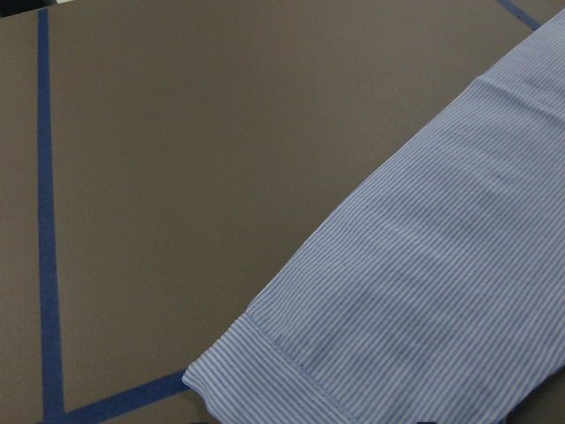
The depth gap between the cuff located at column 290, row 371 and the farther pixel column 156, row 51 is sixteen centimetres.
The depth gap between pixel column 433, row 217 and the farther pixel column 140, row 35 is thirteen centimetres.
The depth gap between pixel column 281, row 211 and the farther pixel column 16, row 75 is ten centimetres.
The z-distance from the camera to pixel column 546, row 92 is twenty-nine centimetres.
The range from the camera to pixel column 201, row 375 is twenty centimetres.
